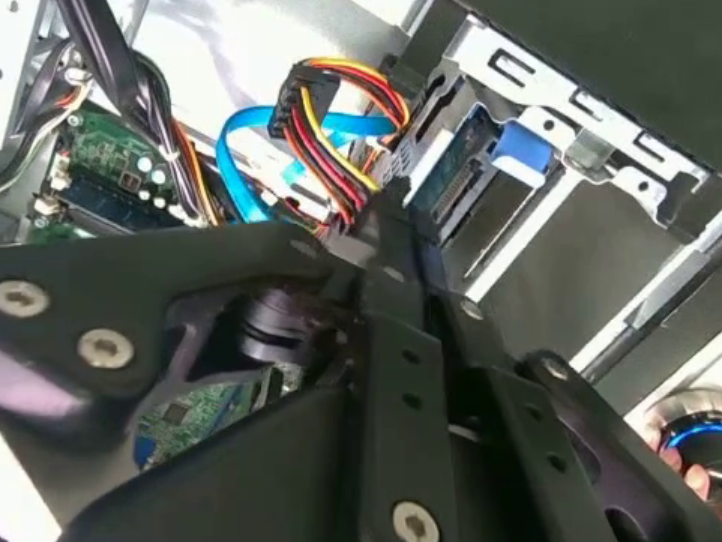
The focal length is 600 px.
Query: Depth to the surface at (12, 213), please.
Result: 364mm
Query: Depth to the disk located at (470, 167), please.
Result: 185mm
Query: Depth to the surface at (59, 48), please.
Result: 232mm
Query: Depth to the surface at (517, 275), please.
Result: 319mm
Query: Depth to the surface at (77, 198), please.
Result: 320mm
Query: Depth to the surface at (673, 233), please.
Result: 177mm
